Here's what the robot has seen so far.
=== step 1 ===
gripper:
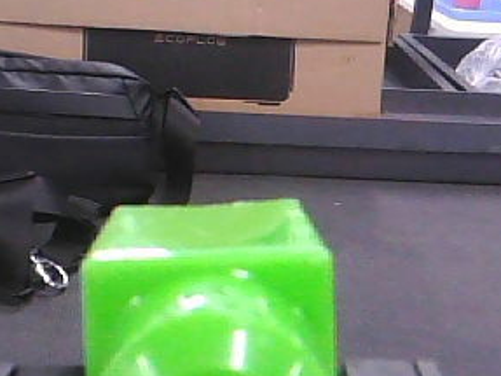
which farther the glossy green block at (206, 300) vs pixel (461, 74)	pixel (461, 74)
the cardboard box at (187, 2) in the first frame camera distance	93.2 cm
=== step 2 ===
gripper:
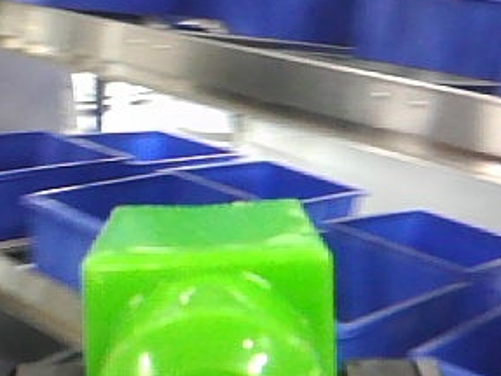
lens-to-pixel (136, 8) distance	180.4 cm
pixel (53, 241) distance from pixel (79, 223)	10.1 cm
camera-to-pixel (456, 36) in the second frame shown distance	165.8 cm
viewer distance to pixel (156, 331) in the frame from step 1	8.7 cm
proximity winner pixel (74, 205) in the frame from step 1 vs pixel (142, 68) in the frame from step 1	pixel (74, 205) in the frame from step 1
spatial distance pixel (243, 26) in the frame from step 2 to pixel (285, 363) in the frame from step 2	181.2 cm
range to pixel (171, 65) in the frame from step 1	95.1 cm
